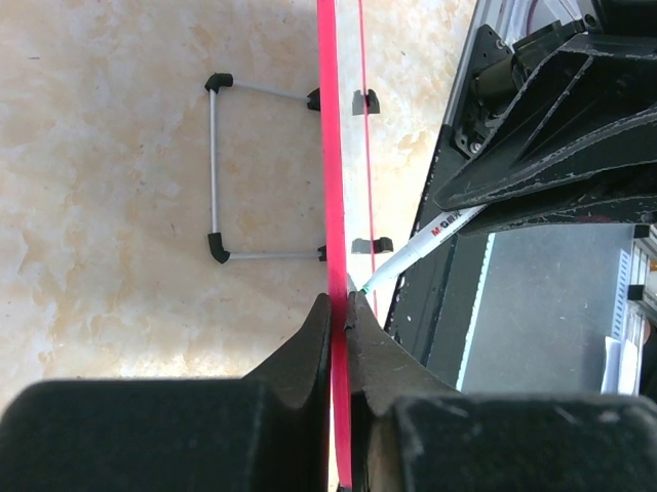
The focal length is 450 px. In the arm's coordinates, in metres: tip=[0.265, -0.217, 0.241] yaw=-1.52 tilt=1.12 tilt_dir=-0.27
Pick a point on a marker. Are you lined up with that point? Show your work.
Marker: pixel (451, 220)
Where the gripper would land if lowered straight down: (177, 310)
Error right in the image ~ 0.060 m
Error up in the image ~ 0.037 m
Image right, in the arm's axes = (cos(yaw), sin(yaw)) = (cos(-1.52), sin(-1.52)) = (0.051, -0.999)
Image up, in the arm's axes = (-sin(yaw), cos(yaw)) = (0.999, 0.051)
Move = error right * image right + error up * image up = 0.060 * (0.051, -0.999) + 0.037 * (0.999, 0.051) = (0.040, -0.058) m
Target = tip + move = (0.265, -0.217) + (0.040, -0.058) = (0.305, -0.275) m
Distance to move = sqrt(0.040**2 + (-0.058)**2) = 0.070 m
Lined up (within 0.02 m)? 0.070 >= 0.02, so no
